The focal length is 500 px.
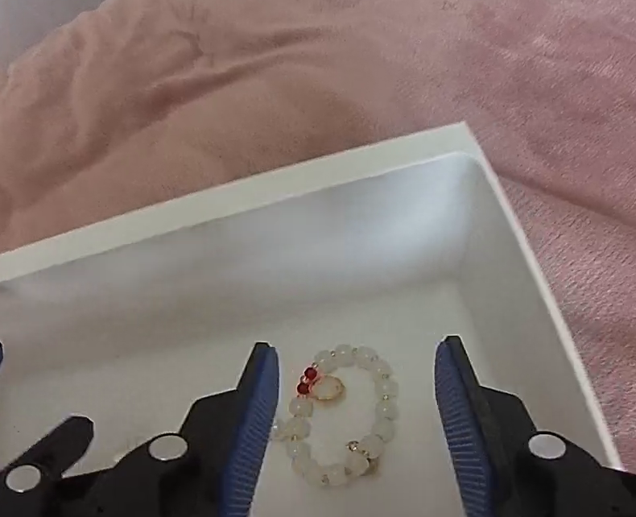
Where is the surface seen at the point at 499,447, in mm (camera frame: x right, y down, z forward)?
(32, 34, 79)

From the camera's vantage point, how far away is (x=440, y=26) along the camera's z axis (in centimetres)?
35.3

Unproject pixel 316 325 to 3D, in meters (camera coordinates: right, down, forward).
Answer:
(-0.001, 0.035, 0.254)

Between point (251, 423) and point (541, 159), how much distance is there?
258mm

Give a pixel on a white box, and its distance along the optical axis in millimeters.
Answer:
(196, 214), 180 millimeters

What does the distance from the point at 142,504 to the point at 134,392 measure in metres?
0.204

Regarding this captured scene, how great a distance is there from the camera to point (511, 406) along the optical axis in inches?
3.60

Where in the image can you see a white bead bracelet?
[346, 428]

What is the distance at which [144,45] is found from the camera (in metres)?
0.380

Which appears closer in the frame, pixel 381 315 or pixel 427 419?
pixel 427 419

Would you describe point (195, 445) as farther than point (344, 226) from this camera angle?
No

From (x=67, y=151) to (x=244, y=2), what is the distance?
20.1 cm

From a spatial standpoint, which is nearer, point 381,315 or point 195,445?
point 195,445

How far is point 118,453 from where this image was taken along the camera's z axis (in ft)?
0.775

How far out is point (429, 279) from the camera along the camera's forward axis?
24.2 centimetres

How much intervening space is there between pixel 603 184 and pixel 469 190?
0.139m

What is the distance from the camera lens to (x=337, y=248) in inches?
8.22

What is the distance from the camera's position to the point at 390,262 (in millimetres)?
224

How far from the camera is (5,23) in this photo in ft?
3.838
